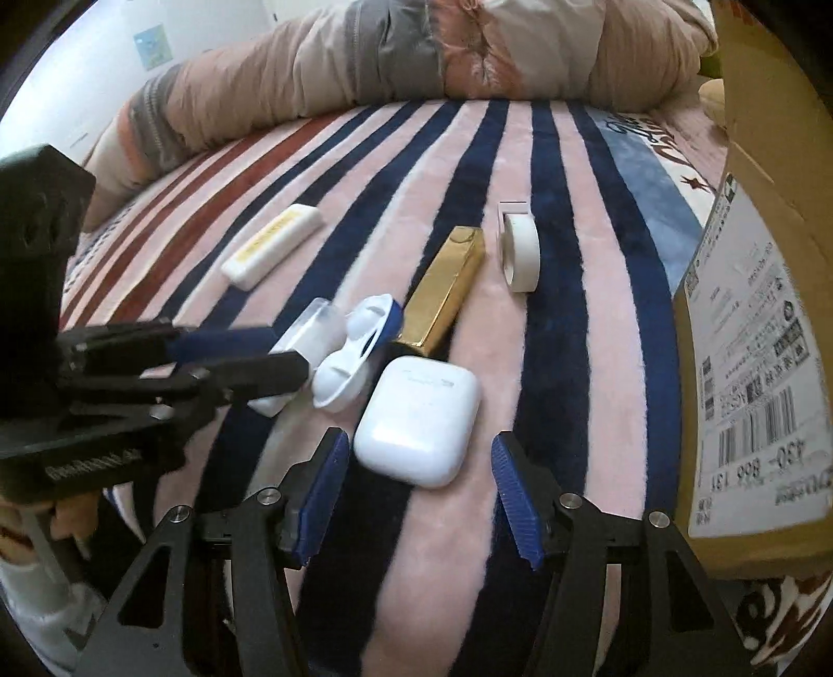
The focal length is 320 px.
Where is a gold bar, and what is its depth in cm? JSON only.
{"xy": [432, 309], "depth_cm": 14.7}
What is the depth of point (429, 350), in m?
0.141
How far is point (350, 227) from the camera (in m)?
0.216
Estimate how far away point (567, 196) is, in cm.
20.8
